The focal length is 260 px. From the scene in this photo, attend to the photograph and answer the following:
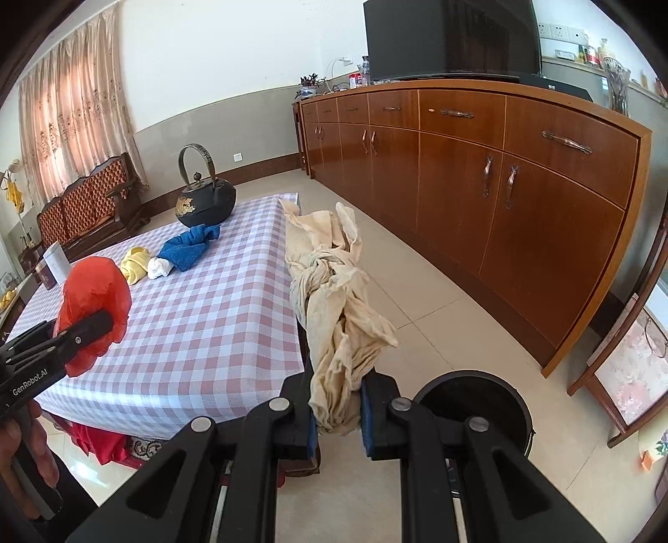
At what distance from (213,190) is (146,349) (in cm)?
34.8

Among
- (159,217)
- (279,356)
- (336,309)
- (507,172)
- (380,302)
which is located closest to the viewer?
(336,309)

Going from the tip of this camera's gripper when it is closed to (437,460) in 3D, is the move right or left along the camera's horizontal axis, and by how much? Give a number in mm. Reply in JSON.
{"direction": "right", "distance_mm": 25}

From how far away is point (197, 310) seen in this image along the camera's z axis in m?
0.299

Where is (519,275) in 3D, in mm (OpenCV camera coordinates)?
(552, -37, 631)

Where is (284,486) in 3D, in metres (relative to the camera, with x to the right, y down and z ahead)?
(-0.127, 0.478, 0.472)

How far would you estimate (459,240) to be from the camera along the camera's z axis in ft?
2.794

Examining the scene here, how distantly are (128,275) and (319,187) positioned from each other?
1870mm

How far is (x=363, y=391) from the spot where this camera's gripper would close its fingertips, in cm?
4.2

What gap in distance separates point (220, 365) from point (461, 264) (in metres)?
0.889

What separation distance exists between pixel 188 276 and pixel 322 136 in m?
1.685

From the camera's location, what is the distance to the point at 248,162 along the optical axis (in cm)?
240.1

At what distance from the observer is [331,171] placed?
1.757 m

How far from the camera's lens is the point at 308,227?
15.4 centimetres

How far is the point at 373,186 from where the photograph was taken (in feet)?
4.240

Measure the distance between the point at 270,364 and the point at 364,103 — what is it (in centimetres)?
128.6

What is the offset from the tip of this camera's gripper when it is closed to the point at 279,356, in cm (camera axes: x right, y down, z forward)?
(-6.1, 3.5, 12.8)

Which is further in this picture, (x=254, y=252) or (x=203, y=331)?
(x=254, y=252)

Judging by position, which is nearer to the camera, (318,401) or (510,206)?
(318,401)

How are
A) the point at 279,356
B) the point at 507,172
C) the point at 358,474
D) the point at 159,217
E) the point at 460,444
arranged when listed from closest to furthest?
the point at 460,444 → the point at 279,356 → the point at 358,474 → the point at 507,172 → the point at 159,217

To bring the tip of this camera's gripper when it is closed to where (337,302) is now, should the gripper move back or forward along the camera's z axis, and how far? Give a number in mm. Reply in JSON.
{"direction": "back", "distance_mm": 27}

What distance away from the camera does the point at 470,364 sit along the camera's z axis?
0.685 meters

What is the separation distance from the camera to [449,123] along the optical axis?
656 mm

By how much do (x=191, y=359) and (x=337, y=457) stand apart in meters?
0.472

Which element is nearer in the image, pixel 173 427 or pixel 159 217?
pixel 173 427

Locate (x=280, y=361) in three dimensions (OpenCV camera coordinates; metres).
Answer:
(-0.058, 0.075, 0.251)

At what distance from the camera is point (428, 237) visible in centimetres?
101.6
